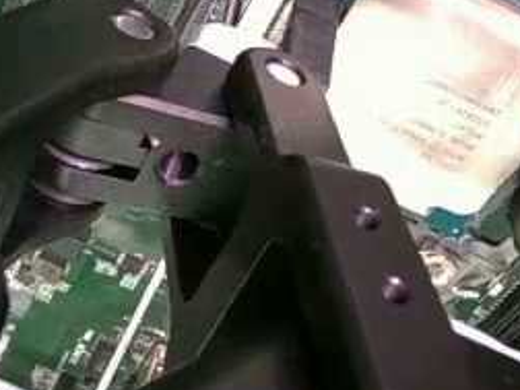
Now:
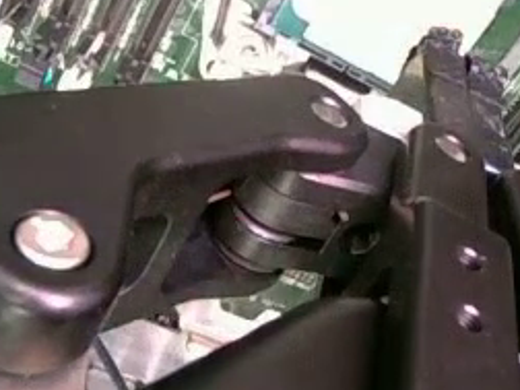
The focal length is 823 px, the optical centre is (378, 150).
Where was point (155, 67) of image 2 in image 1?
hidden
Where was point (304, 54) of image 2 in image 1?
hidden
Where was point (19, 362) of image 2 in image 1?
on the gripper
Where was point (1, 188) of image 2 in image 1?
on the gripper
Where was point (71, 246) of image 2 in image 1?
on the gripper
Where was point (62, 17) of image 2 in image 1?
hidden
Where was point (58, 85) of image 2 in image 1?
hidden
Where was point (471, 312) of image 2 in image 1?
on the gripper
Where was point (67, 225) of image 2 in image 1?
on the gripper
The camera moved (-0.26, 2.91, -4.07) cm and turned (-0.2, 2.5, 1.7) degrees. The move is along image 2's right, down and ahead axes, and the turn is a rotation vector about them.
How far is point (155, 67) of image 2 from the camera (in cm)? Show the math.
In image 1: hidden, so can't triangulate
Estimated depth ~ 21.3 cm
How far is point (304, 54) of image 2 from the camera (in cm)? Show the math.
In image 1: hidden, so can't triangulate
Estimated depth ~ 20.7 cm
